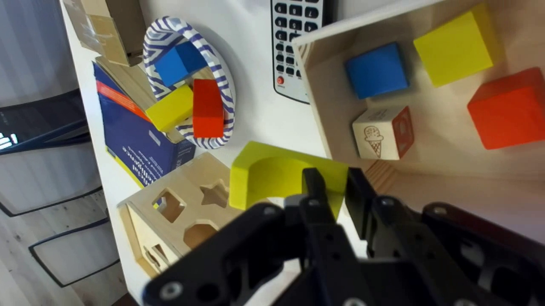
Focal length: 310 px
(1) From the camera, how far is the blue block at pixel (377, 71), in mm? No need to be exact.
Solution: Somewhere near 211 mm.
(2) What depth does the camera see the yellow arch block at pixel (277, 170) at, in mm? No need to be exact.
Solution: Maybe 179 mm.
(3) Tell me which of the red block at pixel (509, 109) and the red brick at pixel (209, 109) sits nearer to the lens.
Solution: The red block is closest.
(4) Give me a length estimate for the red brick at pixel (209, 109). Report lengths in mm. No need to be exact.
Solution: Around 65 mm, longest side.
